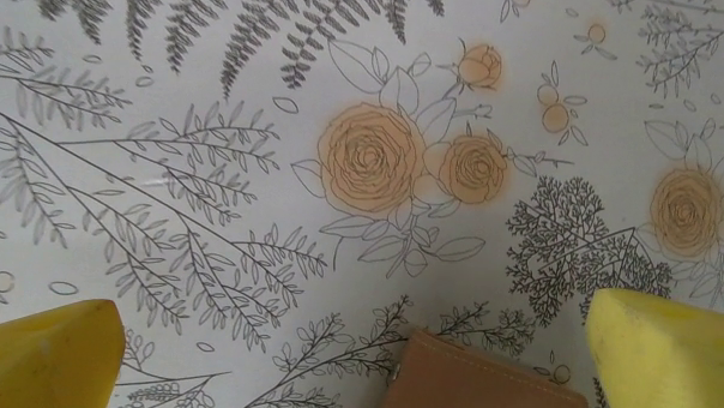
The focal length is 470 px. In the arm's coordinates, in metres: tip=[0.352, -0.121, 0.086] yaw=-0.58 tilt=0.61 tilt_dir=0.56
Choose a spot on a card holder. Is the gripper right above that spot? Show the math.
Card holder: at (451, 389)
Where the gripper would land: (296, 266)
Error right in the picture ≈ 0.050 m
Error up in the picture ≈ -0.042 m
Picture right, in the arm's axes = (cos(yaw), sin(yaw)) = (cos(-0.58), sin(-0.58)) = (0.836, -0.548)
Picture up, in the arm's axes = (-sin(yaw), cos(yaw)) = (0.548, 0.836)
Move = error right × picture right + error up × picture up = 0.050 × (0.836, -0.548) + (-0.042) × (0.548, 0.836) = (0.019, -0.063) m
Target = tip + move = (0.352, -0.121) + (0.019, -0.063) = (0.371, -0.184) m
Distance to move = √(0.019² + (-0.063)²) = 0.066 m
Lined up (within 0.02 m)? 0.066 ≥ 0.02, so no
